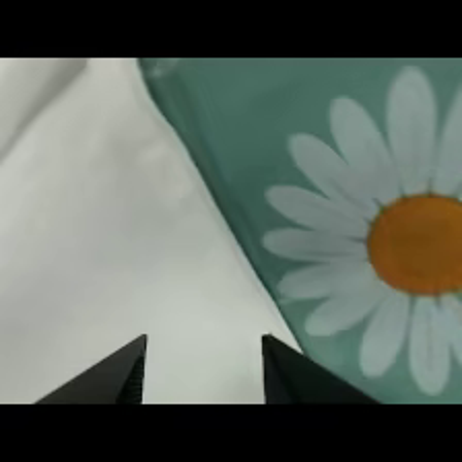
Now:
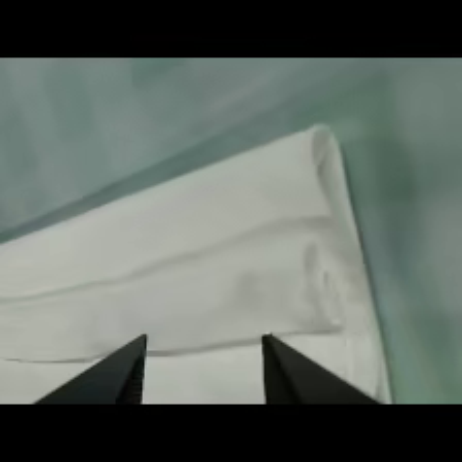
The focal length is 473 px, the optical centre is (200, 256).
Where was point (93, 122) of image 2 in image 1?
out of view
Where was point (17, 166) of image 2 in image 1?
out of view
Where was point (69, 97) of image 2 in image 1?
out of view
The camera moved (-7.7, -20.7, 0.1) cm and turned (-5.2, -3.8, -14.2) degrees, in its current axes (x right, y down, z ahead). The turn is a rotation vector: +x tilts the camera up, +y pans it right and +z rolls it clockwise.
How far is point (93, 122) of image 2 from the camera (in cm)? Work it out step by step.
Same point in image 1: out of view, so can't triangulate
Depth by eye ≈ 27.8 cm
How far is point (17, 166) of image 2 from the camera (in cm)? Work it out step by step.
Same point in image 1: out of view, so can't triangulate
Depth by eye ≈ 35.6 cm
